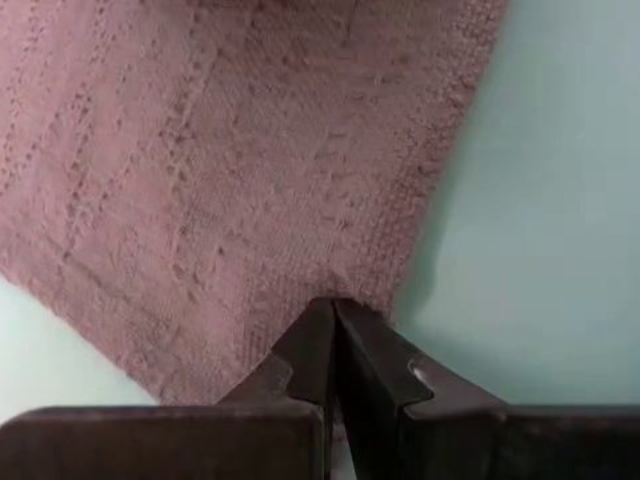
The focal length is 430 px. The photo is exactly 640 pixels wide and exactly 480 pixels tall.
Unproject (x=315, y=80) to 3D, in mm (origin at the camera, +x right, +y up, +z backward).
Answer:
(-1, 44, -119)

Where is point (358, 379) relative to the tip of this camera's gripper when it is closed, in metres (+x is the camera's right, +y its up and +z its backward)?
(0.004, -0.005, 0.031)

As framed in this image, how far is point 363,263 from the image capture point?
109 mm

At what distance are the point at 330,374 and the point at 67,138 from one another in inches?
5.29

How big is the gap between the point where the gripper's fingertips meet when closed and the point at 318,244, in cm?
1.9

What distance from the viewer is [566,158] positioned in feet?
0.350

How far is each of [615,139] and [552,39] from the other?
1.21 inches

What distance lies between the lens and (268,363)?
2.76 inches

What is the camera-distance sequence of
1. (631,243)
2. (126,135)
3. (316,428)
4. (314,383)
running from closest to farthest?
(316,428) < (314,383) < (631,243) < (126,135)

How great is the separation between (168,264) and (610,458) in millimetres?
115

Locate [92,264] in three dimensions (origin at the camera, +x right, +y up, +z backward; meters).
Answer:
(-0.076, -0.008, -0.139)

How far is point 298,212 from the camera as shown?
0.116 meters

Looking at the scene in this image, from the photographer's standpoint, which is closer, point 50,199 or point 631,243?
point 631,243

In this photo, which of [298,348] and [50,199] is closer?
[298,348]

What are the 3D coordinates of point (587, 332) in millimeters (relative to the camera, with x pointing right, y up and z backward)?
(58, -20, -98)

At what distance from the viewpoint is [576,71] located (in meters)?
0.109

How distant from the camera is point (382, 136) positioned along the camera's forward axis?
0.371 ft

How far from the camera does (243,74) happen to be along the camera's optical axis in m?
0.125

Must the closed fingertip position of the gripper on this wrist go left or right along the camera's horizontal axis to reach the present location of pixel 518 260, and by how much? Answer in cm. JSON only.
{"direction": "right", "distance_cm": 4.5}

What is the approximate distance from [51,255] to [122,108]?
0.058 metres

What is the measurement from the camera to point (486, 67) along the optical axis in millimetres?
112

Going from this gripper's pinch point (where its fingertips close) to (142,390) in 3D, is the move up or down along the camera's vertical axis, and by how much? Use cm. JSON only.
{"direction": "down", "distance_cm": 2.7}

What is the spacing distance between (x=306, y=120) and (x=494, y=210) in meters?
0.054

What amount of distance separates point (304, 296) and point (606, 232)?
0.232 feet

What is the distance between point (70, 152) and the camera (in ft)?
0.487

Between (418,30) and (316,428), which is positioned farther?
(418,30)

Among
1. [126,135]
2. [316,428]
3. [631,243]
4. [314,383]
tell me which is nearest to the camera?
[316,428]
